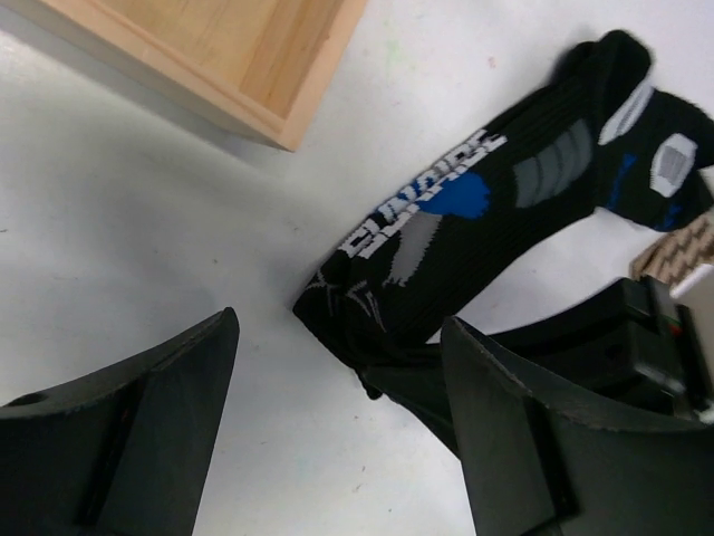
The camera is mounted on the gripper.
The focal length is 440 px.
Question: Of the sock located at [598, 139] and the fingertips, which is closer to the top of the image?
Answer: The sock located at [598, 139]

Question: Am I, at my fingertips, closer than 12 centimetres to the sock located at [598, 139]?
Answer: No

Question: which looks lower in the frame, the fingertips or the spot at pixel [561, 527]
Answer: The spot at pixel [561, 527]

